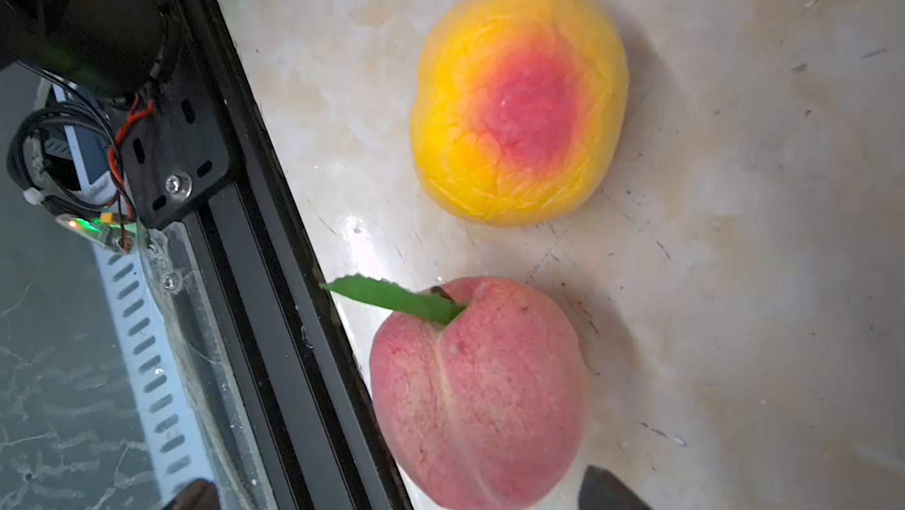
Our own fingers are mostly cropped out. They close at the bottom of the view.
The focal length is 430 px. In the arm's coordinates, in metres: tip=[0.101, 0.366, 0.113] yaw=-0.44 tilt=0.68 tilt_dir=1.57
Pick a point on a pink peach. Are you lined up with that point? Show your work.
Pink peach: at (476, 400)
Going straight down, the gripper lands at: (441, 456)
Error right in the image ≈ 0.011 m
Error up in the image ≈ 0.016 m
Image right, in the arm's axes = (cos(yaw), sin(yaw)) = (cos(-0.44), sin(-0.44)) = (0.905, -0.426)
Image up, in the arm's axes = (-sin(yaw), cos(yaw)) = (0.426, 0.905)
Move = error right × image right + error up × image up = 0.011 × (0.905, -0.426) + 0.016 × (0.426, 0.905) = (0.017, 0.010) m
Goal = tip + move = (0.101, 0.366) + (0.017, 0.010) = (0.118, 0.376) m
Distance to move = √(0.017² + 0.010²) = 0.01972 m
Lined up (within 0.02 m)? 0.01972 < 0.02, so yes
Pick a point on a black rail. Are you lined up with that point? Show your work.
Black rail: at (303, 350)
Going straight down, the gripper lands at: (441, 456)
Error right in the image ≈ -0.091 m
Error up in the image ≈ 0.025 m
Image right, in the arm's axes = (cos(yaw), sin(yaw)) = (cos(-0.44), sin(-0.44)) = (0.905, -0.426)
Image up, in the arm's axes = (-sin(yaw), cos(yaw)) = (0.426, 0.905)
Move = error right × image right + error up × image up = -0.091 × (0.905, -0.426) + 0.025 × (0.426, 0.905) = (-0.072, 0.061) m
Goal = tip + move = (0.101, 0.366) + (-0.072, 0.061) = (0.029, 0.427) m
Distance to move = √((-0.072)² + 0.061²) = 0.094 m
Lined up (within 0.02 m)? 0.094 ≥ 0.02, so no
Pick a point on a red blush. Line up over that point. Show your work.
Red blush: at (519, 102)
Going straight down, the gripper lands at: (441, 456)
Error right in the image ≈ 0.026 m
Error up in the image ≈ 0.096 m
Image right, in the arm's axes = (cos(yaw), sin(yaw)) = (cos(-0.44), sin(-0.44)) = (0.905, -0.426)
Image up, in the arm's axes = (-sin(yaw), cos(yaw)) = (0.426, 0.905)
Move = error right × image right + error up × image up = 0.026 × (0.905, -0.426) + 0.096 × (0.426, 0.905) = (0.064, 0.076) m
Goal = tip + move = (0.101, 0.366) + (0.064, 0.076) = (0.165, 0.442) m
Distance to move = √(0.064² + 0.076²) = 0.099 m
Lined up already (within 0.02 m)? 0.099 ≥ 0.02, so no
